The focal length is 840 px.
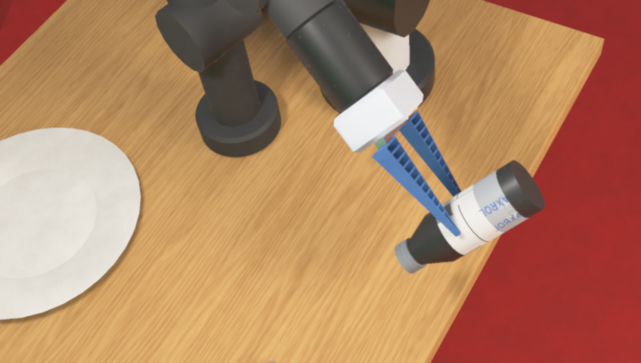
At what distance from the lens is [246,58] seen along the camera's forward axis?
0.897m

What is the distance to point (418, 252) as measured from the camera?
29.33 inches

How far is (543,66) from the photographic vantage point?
1000 millimetres

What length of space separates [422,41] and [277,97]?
0.186 meters

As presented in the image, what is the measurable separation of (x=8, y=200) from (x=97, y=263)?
0.511ft

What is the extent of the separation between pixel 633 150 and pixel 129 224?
4.355 feet

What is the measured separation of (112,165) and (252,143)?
0.166m

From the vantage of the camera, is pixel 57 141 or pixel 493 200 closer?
pixel 493 200

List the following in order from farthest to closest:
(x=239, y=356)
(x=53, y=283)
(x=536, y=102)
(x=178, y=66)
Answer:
(x=178, y=66)
(x=536, y=102)
(x=53, y=283)
(x=239, y=356)

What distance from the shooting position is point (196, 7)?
0.817 meters

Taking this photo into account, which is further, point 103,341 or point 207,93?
point 207,93

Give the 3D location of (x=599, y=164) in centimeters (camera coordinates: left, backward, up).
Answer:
(-61.8, -186.9, 3.8)

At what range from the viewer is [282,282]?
2.862 ft

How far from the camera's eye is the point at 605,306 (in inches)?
65.98

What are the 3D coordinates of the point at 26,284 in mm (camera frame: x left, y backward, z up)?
(313, -896, -110)

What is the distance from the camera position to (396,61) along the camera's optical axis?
946mm

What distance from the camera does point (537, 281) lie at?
5.654 ft

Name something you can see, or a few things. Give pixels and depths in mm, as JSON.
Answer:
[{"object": "bottle", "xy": [473, 218], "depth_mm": 709}]
